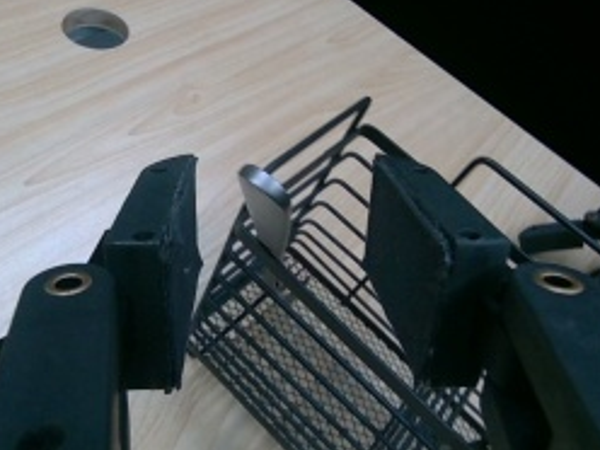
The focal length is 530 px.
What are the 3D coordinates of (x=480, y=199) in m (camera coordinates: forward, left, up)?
(0.425, -0.140, 0.020)

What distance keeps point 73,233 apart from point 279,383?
140 mm

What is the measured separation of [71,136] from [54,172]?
0.032m

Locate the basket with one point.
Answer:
(322, 352)

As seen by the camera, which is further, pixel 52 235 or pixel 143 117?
pixel 143 117

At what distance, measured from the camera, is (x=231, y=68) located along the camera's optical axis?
410 millimetres

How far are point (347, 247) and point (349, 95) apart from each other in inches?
6.25

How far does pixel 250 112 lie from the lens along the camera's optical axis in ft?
1.273

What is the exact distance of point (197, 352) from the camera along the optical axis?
0.879 ft

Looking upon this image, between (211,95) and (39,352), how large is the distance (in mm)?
346

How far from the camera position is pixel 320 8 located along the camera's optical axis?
1.642ft

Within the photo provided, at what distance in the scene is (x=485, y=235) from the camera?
84 mm

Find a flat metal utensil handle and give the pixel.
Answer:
[264, 209]

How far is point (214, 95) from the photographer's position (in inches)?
15.19

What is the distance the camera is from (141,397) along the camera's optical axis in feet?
0.821

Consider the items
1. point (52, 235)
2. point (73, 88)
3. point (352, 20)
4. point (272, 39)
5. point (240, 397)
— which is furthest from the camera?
point (352, 20)

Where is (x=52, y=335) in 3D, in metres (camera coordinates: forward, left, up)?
(0.061, 0.030, -0.013)

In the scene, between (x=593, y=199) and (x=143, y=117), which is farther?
(x=593, y=199)

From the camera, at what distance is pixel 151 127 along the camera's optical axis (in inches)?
13.73
